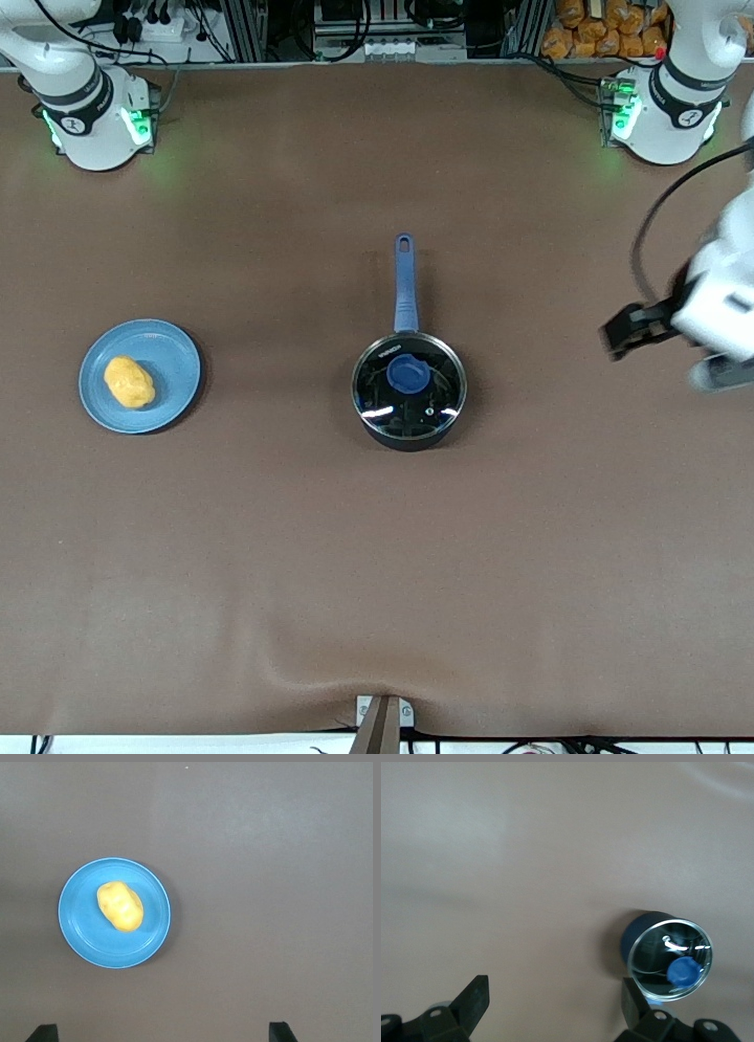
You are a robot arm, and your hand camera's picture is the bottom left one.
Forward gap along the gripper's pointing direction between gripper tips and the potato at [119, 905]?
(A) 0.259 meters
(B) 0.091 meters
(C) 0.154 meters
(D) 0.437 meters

D

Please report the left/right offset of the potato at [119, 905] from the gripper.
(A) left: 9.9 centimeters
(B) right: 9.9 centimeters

A

